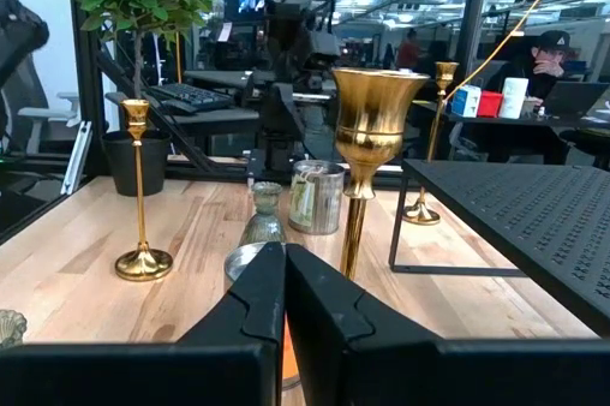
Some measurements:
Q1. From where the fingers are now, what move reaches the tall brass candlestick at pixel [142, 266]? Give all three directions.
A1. That's 140mm to the left, 184mm down and 295mm forward.

